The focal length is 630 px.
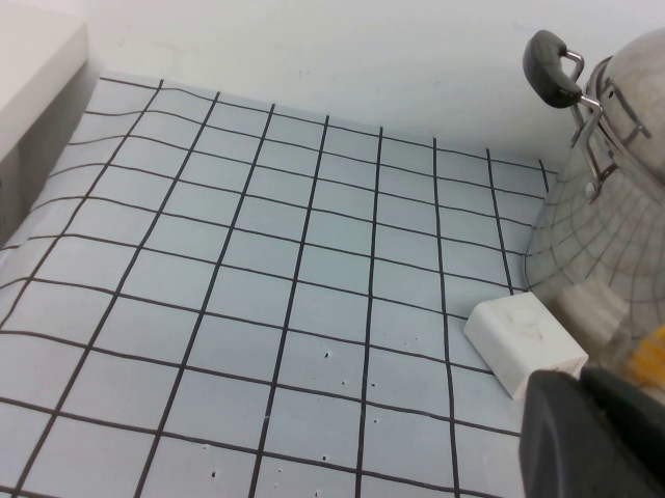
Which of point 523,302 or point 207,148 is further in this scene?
point 207,148

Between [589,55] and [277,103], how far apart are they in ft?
0.96

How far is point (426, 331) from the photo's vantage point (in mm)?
447

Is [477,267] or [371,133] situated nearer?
[477,267]

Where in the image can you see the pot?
(602, 239)

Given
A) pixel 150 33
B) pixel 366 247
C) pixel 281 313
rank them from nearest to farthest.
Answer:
1. pixel 281 313
2. pixel 366 247
3. pixel 150 33

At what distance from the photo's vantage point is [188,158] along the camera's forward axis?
53.5 centimetres

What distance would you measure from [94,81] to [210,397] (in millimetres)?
385

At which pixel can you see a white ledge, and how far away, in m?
(36, 62), 0.522 m

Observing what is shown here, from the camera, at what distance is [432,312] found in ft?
1.51

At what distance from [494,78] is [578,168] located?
193mm

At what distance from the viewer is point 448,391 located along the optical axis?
411 millimetres

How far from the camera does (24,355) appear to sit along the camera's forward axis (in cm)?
36.6

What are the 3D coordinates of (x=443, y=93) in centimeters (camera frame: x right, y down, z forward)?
(11.0, -16.3, 61.0)

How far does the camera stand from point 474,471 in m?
0.37

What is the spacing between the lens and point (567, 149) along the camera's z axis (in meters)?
0.65

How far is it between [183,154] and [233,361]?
22.0 centimetres

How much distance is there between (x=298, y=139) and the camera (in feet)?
1.95

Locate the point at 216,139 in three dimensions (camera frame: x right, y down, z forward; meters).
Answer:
(-0.100, -0.111, 0.565)
